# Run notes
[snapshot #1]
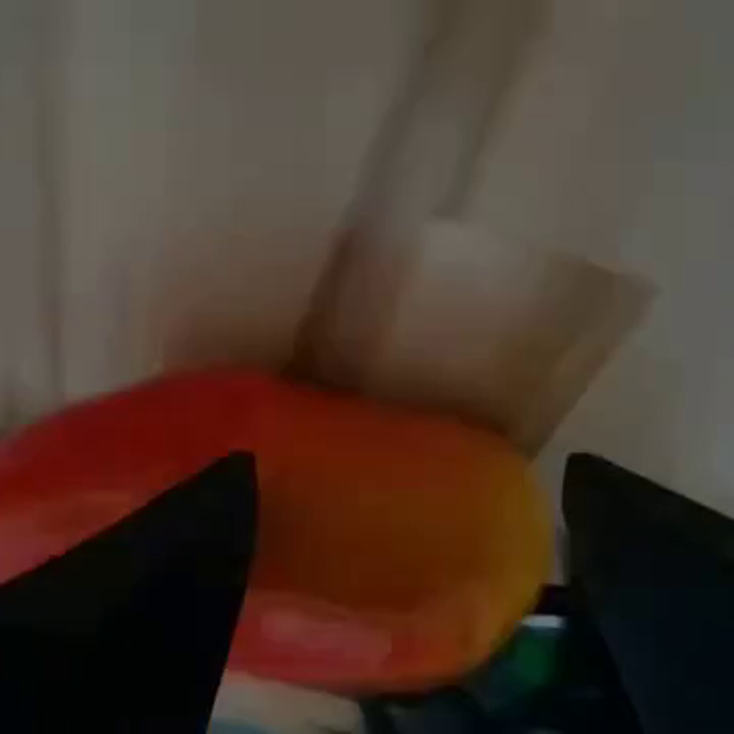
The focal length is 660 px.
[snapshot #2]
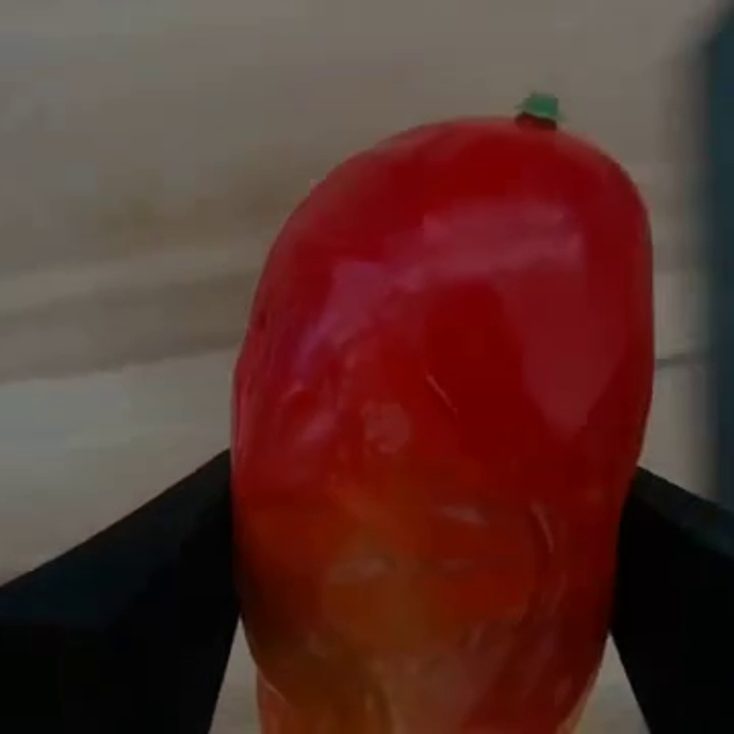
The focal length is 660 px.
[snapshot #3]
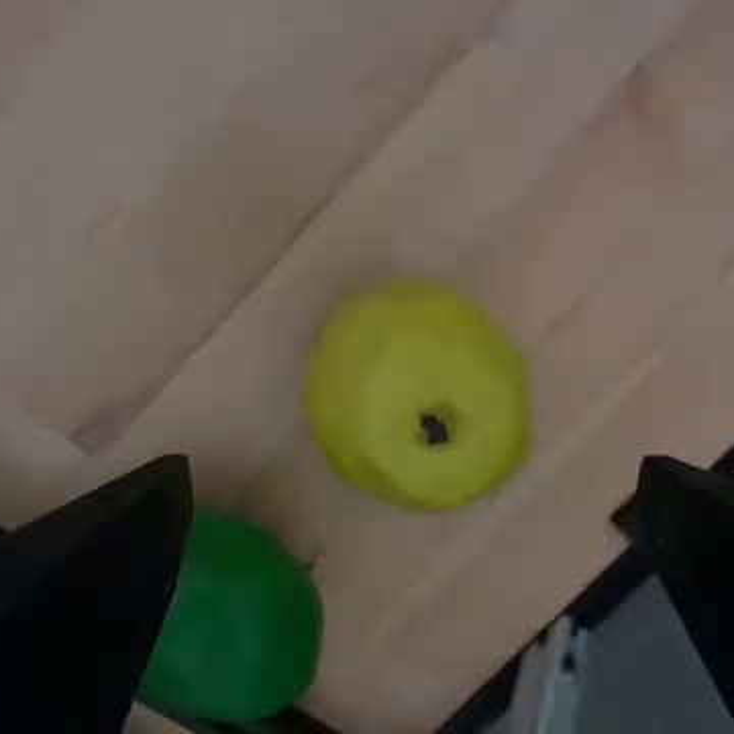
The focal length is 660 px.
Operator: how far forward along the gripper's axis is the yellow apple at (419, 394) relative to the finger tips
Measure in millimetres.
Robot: Roughly 79 mm.
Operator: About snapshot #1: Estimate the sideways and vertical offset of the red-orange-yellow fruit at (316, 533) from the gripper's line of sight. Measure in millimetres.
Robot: Move 18 mm to the left and 8 mm down to align with the red-orange-yellow fruit at (316, 533).
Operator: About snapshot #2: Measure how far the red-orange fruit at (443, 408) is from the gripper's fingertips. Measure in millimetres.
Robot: 40 mm away.
